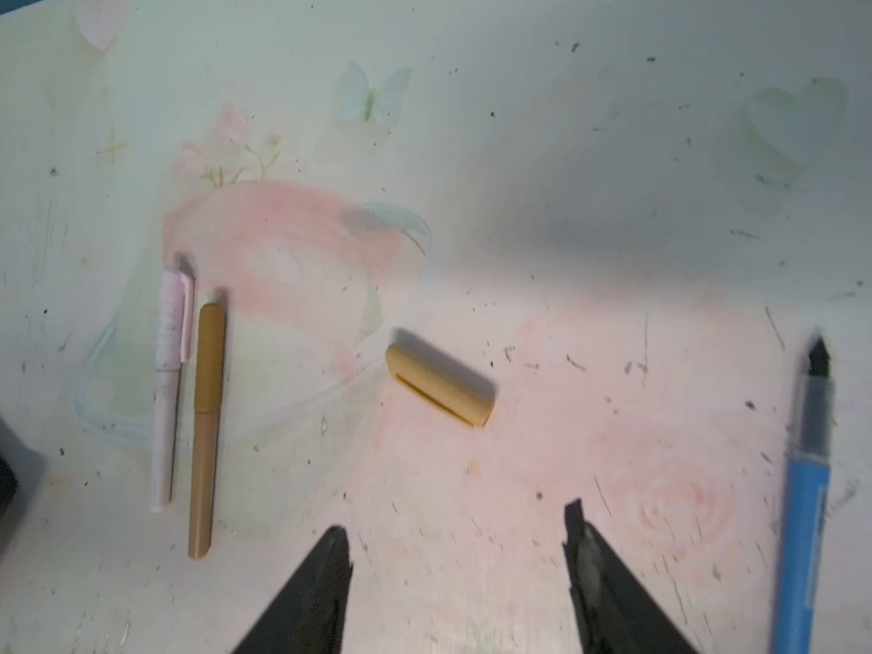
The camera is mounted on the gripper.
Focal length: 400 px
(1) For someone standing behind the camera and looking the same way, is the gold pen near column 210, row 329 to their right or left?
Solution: left
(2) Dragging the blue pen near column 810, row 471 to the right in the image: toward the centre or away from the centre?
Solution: away from the centre
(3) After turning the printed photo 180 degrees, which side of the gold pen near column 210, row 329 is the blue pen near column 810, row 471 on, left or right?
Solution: left
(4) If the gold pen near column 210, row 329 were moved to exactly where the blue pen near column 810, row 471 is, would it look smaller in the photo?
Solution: no
